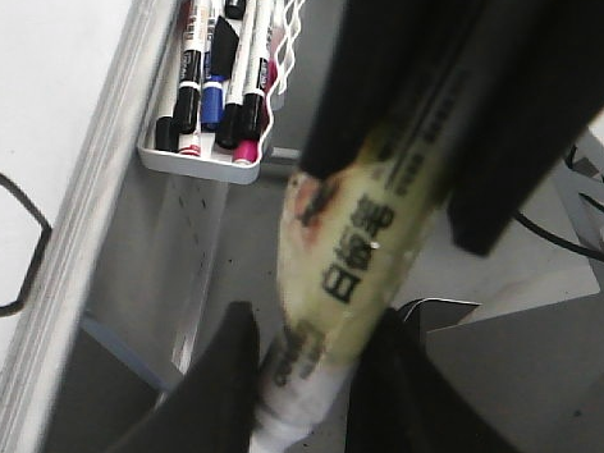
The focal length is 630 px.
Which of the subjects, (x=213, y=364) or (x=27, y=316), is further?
(x=27, y=316)

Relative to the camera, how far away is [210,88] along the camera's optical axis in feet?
1.464

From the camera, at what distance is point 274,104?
46.3 centimetres

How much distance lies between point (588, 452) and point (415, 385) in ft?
1.624

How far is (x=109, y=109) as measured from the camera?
0.258m

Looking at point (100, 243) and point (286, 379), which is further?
point (100, 243)

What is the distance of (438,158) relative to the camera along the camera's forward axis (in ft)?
0.276

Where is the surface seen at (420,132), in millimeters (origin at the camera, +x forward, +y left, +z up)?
(82, -16, 12)

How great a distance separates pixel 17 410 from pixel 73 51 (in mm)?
135

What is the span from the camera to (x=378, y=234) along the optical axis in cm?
9.7

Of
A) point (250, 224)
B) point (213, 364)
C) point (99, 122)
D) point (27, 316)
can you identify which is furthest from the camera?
point (250, 224)

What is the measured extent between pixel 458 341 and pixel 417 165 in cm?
75.8

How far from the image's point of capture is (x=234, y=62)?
0.464 m

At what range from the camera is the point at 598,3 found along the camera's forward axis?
0.210ft

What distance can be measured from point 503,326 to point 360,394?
2.134 feet

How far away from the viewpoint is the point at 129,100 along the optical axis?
264mm

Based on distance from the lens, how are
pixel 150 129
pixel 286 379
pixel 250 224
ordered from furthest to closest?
pixel 250 224, pixel 150 129, pixel 286 379

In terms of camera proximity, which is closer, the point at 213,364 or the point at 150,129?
the point at 213,364

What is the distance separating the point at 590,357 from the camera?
53.5 centimetres

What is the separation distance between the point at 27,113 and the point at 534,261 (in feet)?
3.519

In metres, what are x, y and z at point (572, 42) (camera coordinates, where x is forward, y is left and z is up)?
(0.067, -0.029, 0.020)

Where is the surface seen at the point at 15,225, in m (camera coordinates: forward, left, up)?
(0.226, 0.100, 0.001)

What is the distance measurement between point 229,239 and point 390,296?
3.252 ft
